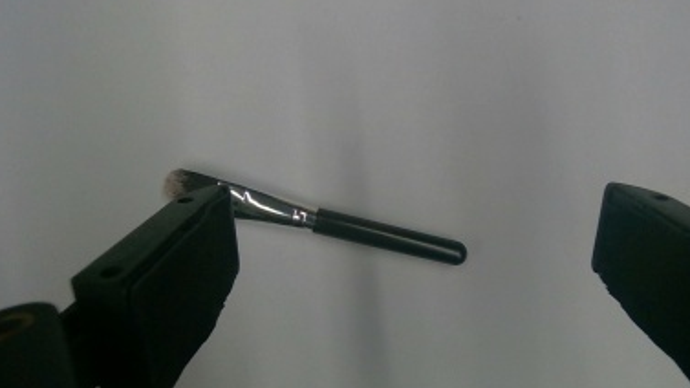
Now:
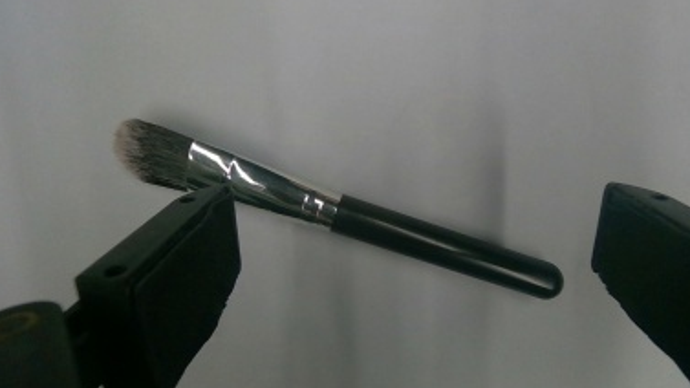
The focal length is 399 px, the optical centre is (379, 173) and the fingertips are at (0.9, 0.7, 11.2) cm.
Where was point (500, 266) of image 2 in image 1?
[422, 242]
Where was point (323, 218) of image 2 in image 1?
[307, 223]
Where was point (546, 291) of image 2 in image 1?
[456, 259]
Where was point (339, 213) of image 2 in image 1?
[318, 219]
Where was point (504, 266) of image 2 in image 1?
[426, 242]
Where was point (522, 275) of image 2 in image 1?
[439, 248]
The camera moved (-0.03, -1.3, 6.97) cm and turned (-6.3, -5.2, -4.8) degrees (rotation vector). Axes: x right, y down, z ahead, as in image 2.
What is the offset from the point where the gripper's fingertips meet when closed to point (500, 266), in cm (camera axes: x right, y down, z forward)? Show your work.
Same point in image 1: (422, 242)
Lens distortion: small
Corrected for the turn = (422, 242) rotated by (6.3, 5.2, 4.8) degrees = (454, 203)
Disparity in y = 203 − 266 = -63 px
Pixels from centre = 203 − 173 = 30 px
Depth = (focal length × move down − pixels from centre × move ahead) / disparity = (399 × (-1.3) − 30 × 6.97) / (-63) = (-518.7 − 209.1) / (-63) = -727.8 / (-63) = 11.6 cm
Right of the camera = (x − centre x) × depth / focal length = (500 − 379) × 11.6 / 399 = 3.5 cm
Down from the camera = (y − centre y) × depth / focal length = (266 − 173) × 11.6 / 399 = 2.7 cm
From the fingertips = (right, down, depth) − fingertips = (3.5, 2.7, 11.6) − (0.9, 0.7, 11.2) = (2.6, 2.0, 0.4) cm
If I closed now, would that point be between the fingertips? no
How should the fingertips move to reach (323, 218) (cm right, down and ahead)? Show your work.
Same point in image 1: (307, 223)
Lens distortion: small
Corrected for the turn = (307, 223) rotated by (6.3, 5.2, 4.8) degrees = (342, 174)
Disparity in y = 174 − 218 = -44 px
Pixels from centre = 174 − 173 = 1 px
Depth = (focal length × move down − pixels from centre × move ahead) / disparity = (399 × (-1.3) − 1 × 6.97) / (-44) = (-518.7 − 6.97) / (-44) = -525.67 / (-44) = 11.9 cm
Right of the camera = (x − centre x) × depth / focal length = (323 − 379) × 11.9 / 399 = -1.7 cm
Down from the camera = (y − centre y) × depth / focal length = (218 − 173) × 11.9 / 399 = 1.3 cm
From the fingertips = (right, down, depth) − fingertips = (-1.7, 1.3, 11.9) − (0.9, 0.7, 11.2) = (-2.6, 0.6, 0.7) cm
If I closed now, would that point be between the fingertips? maybe
